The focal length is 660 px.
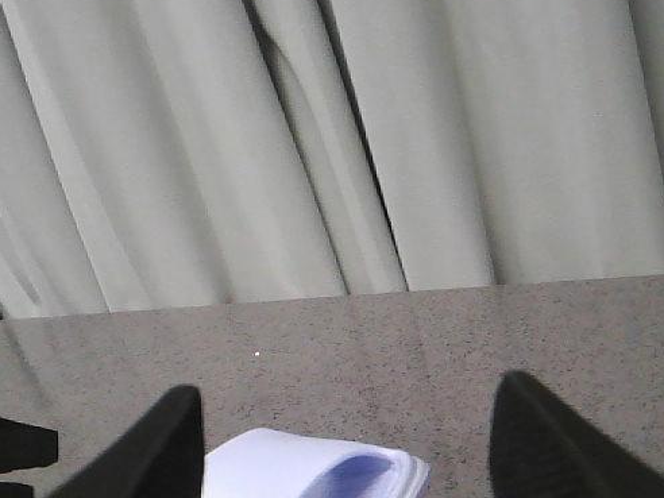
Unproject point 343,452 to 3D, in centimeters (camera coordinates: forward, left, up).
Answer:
(33.1, -0.6, -10.2)

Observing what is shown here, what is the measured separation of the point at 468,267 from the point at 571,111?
18.6 cm

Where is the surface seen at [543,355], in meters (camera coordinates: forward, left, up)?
(0.534, -0.172, -0.087)

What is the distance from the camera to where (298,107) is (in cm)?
70.1

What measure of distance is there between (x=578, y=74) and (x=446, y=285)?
0.814ft

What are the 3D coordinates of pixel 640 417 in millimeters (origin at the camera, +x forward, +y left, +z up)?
(435, -204, -111)

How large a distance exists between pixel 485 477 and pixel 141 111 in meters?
0.568

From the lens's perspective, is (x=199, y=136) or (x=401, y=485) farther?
(x=199, y=136)

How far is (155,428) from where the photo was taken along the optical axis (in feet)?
0.314

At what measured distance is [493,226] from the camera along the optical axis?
0.670 metres

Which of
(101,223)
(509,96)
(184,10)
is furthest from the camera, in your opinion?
(101,223)

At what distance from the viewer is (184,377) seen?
0.683 m

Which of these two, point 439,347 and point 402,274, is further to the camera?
point 402,274

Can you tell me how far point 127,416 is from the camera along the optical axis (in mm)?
638

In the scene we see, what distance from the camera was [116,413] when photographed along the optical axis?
0.651 meters

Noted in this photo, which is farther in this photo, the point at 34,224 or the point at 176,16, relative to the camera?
the point at 34,224

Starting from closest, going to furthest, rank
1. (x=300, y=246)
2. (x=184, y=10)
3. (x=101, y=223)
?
1. (x=184, y=10)
2. (x=300, y=246)
3. (x=101, y=223)

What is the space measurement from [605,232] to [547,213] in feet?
0.185

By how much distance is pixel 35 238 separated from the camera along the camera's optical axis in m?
0.901

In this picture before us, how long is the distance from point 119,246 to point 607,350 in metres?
0.599

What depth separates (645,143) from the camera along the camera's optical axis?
0.568 meters

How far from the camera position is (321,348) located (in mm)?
653

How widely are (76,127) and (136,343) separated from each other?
266 millimetres
